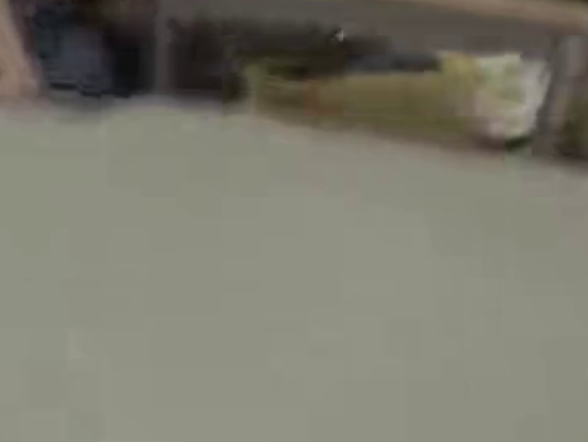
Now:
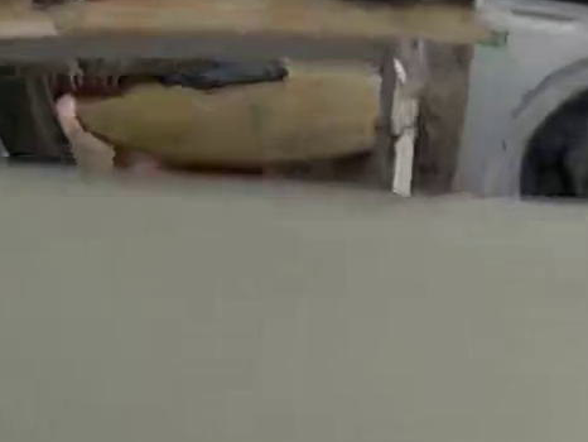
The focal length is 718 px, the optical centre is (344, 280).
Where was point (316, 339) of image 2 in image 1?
[528, 265]
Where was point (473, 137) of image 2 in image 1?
out of view
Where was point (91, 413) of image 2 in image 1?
[336, 298]
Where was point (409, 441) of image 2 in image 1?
out of view
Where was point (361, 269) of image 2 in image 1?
[556, 219]
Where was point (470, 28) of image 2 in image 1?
out of view
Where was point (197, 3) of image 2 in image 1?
out of view
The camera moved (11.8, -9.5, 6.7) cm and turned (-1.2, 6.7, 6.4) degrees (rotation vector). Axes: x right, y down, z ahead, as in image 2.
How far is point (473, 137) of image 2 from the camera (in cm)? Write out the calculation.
In image 1: out of view, so can't triangulate
Estimated depth ~ 117.4 cm
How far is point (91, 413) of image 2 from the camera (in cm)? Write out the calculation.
In image 1: (336, 298)
Lens distortion: too large to triangulate
Estimated depth ~ 52.1 cm
